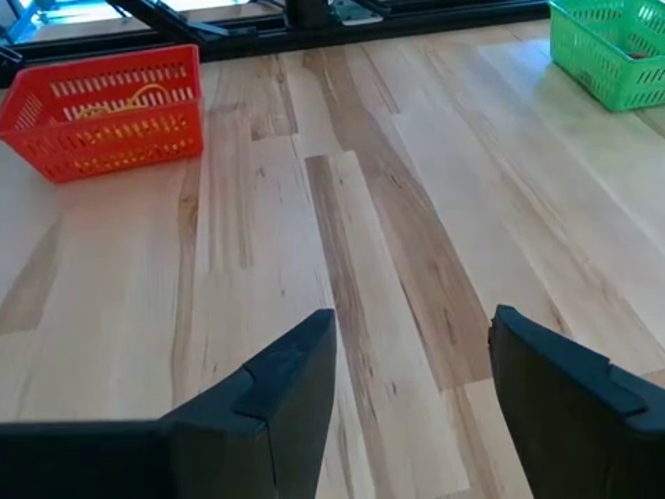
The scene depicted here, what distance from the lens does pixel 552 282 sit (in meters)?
0.28

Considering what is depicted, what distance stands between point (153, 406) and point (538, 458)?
0.22 metres

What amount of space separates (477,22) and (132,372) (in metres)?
0.55

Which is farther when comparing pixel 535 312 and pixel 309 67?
pixel 309 67

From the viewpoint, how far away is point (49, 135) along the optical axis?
0.35m

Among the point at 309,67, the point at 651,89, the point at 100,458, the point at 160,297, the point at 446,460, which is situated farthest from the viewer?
the point at 309,67

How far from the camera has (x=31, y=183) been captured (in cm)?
40.1

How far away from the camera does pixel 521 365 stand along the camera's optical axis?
0.08 m

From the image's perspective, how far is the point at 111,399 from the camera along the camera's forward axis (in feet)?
0.83

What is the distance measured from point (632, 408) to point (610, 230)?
29.0 centimetres

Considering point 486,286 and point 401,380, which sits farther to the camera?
point 486,286

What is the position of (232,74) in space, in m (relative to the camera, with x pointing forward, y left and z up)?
(0.515, 0.111, 0.196)

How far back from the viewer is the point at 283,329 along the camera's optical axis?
0.895ft

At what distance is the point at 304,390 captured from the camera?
0.07 m

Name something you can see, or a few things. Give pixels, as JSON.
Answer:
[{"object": "green basket", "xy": [637, 50]}]

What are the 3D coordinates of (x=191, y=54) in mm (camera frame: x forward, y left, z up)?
(425, 128, 179)

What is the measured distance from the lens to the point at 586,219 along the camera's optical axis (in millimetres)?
309

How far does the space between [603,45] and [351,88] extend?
242mm
